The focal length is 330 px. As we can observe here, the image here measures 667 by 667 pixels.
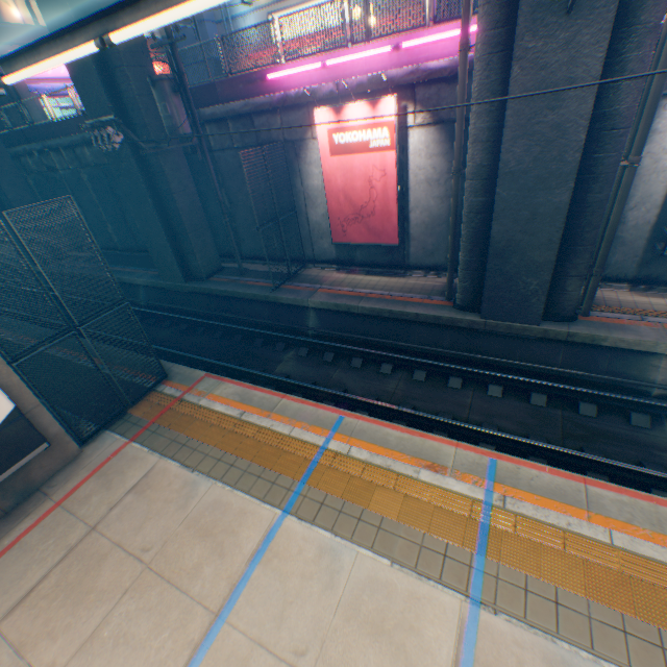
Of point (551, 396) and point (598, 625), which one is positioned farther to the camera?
point (551, 396)

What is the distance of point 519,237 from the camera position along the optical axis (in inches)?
319

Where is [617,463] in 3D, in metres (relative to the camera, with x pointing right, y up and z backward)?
(5.57, -2.54, -6.54)

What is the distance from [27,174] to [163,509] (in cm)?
2532

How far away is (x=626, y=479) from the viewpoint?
661 centimetres

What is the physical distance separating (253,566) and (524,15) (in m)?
10.5

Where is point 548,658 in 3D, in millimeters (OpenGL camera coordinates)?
(2487, -3751, -3854)

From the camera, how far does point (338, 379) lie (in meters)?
10.2

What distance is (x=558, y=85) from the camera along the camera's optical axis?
6402 mm

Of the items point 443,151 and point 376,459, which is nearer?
point 376,459

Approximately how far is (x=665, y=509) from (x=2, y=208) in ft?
98.1

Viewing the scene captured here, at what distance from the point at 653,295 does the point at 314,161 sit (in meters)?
11.4

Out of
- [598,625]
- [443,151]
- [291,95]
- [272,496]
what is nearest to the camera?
[598,625]

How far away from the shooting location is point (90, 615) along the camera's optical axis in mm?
4828

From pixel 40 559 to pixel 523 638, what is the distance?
7396 millimetres

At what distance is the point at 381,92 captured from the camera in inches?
395

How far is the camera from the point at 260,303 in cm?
1361

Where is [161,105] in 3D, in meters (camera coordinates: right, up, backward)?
(-5.52, 7.29, -10.67)

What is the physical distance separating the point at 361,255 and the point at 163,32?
33669 mm

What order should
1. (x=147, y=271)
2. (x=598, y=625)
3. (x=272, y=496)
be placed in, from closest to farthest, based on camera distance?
(x=598, y=625) → (x=272, y=496) → (x=147, y=271)

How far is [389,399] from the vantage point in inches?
364

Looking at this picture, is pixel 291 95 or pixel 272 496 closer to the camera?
pixel 272 496

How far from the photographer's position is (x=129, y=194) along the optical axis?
13531mm
